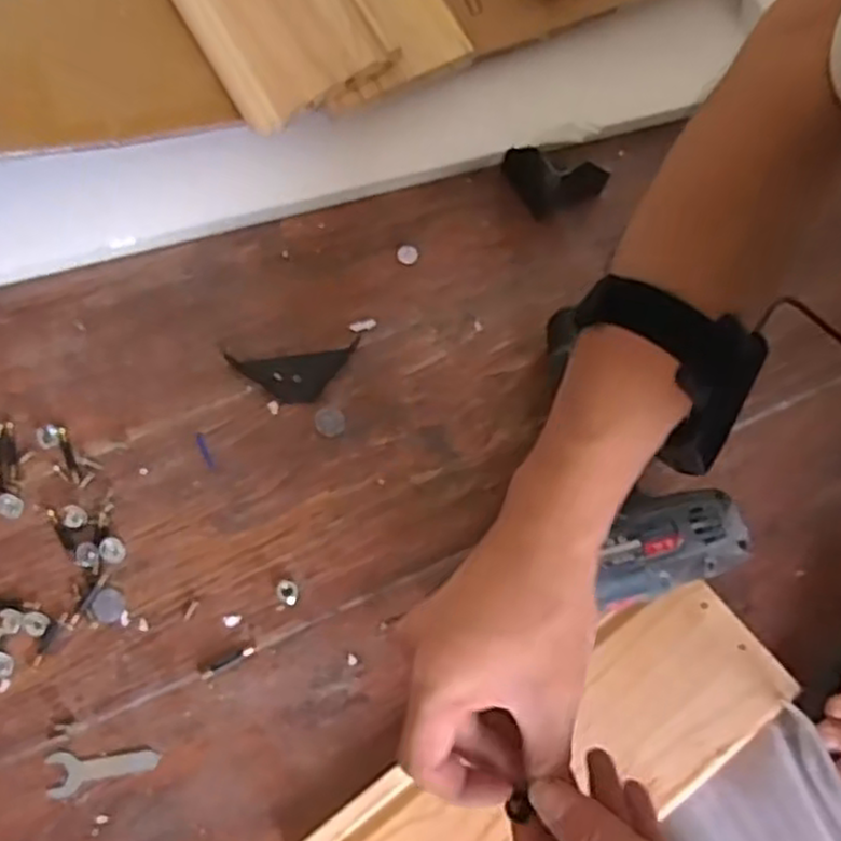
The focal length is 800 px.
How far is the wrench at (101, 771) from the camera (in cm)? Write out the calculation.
Edge pixels: (45, 762), (160, 759)
Physical size parallel to the image plane ~ 7.0 cm
Size in the image = sqrt((160 - 45)**2 + (762 - 759)**2) = 115 px
Depth = focal length * physical size / size in the image = 800 * 7.0 / 115 = 48.7 cm
